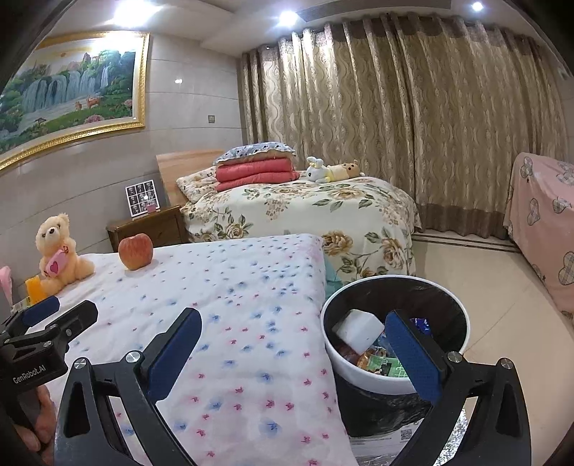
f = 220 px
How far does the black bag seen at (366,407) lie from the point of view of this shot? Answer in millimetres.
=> 169 mm
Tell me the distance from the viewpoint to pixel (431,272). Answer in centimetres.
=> 113.1 cm
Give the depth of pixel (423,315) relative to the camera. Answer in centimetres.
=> 30.0 cm
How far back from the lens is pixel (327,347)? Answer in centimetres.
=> 21.6 cm
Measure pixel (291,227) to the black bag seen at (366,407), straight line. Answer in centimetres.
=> 92.8 cm
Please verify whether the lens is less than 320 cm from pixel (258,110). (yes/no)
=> Yes
